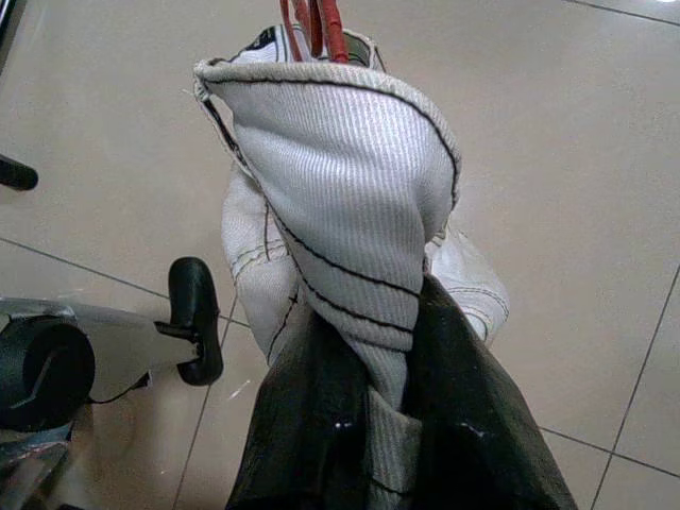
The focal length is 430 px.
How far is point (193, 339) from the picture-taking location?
613mm

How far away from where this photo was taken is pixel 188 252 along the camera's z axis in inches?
25.87

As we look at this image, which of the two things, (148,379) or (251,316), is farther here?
(148,379)

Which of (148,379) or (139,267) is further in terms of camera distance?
(139,267)

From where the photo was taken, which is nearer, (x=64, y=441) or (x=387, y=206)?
(x=387, y=206)

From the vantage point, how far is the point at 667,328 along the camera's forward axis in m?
0.599

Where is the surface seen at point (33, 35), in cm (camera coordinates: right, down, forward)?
(-48.7, -34.1, 67.7)

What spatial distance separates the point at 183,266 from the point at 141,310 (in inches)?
4.35

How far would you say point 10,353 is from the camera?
0.316 metres

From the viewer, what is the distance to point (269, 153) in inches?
2.58

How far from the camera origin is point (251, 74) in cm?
6.3

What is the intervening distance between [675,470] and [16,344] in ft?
2.641

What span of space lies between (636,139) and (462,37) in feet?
0.931

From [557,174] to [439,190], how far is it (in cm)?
62.4

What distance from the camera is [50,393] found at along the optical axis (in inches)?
12.88

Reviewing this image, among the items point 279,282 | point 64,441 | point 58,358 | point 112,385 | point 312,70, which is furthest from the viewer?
point 64,441

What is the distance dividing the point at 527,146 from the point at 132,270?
2.066 ft

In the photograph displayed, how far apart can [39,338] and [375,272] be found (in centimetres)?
36.5

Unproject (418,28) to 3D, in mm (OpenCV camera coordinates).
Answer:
(113, -322, 616)

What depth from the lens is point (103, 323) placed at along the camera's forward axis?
0.419 m

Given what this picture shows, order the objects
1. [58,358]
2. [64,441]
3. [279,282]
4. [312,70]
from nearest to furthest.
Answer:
[312,70] → [279,282] → [58,358] → [64,441]

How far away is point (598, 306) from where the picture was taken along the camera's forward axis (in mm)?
607

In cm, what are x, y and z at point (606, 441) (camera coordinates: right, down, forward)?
(38.3, 27.5, 61.1)
